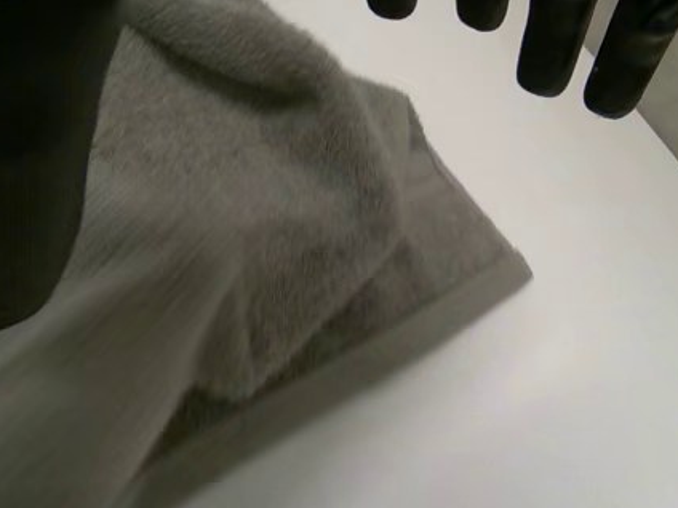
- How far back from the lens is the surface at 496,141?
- roughly 48.4 cm
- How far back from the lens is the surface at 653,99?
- roughly 63.4 cm
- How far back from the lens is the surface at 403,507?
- roughly 25.0 cm
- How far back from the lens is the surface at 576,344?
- roughly 36.7 cm
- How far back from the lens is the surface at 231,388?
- roughly 24.5 cm
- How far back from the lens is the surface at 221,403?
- roughly 24.1 cm
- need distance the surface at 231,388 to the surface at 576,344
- roughly 21.8 cm
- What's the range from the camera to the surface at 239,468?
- roughly 23.0 cm
